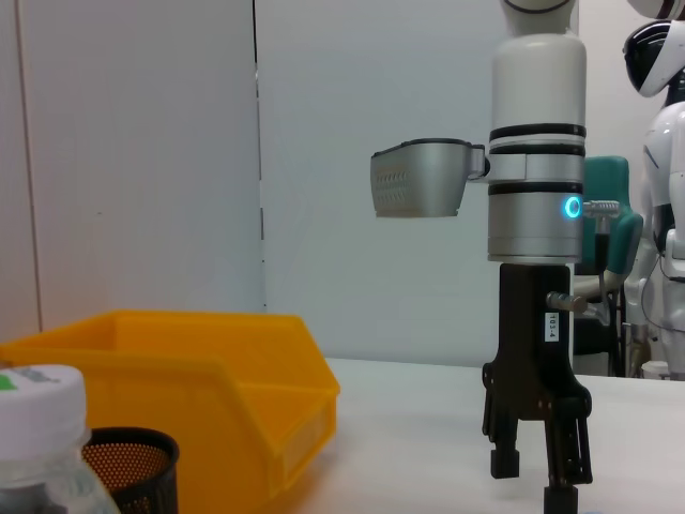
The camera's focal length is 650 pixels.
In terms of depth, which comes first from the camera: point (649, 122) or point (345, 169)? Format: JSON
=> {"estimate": "point (345, 169)"}
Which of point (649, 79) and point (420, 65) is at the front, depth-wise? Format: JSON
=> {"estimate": "point (420, 65)"}
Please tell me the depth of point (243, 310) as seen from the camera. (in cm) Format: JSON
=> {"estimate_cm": 85.0}
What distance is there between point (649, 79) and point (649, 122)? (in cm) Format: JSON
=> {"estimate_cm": 35.8}
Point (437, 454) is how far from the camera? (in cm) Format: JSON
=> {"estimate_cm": 55.5}
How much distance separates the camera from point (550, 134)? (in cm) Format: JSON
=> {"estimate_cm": 38.7}
